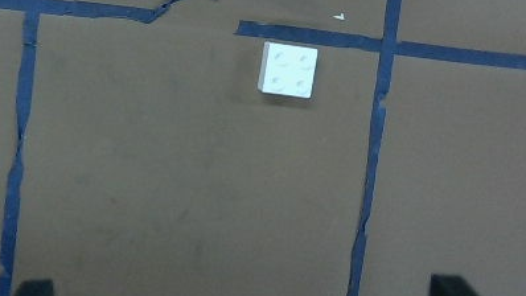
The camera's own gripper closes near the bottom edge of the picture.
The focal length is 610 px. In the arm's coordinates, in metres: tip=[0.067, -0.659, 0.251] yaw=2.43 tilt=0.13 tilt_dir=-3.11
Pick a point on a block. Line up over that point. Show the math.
Block: pixel (288, 65)
Spot straight below the gripper: (175, 150)
Gap right in the picture ≈ 0.073 m
Gap up in the picture ≈ 0.055 m
Picture right, in the arm's axes = (cos(yaw), sin(yaw)) = (cos(2.43), sin(2.43)) = (-0.757, 0.653)
Picture up, in the arm's axes = (-sin(yaw), cos(yaw)) = (-0.653, -0.757)
Move = gap right × picture right + gap up × picture up = 0.073 × (-0.757, 0.653) + 0.055 × (-0.653, -0.757) = (-0.091, 0.006) m
Target = tip + move = (0.067, -0.659) + (-0.091, 0.006) = (-0.024, -0.653) m
Distance to move = √((-0.091)² + 0.006²) = 0.091 m
Lined up before moving (within 0.02 m)? 0.091 ≥ 0.02, so no
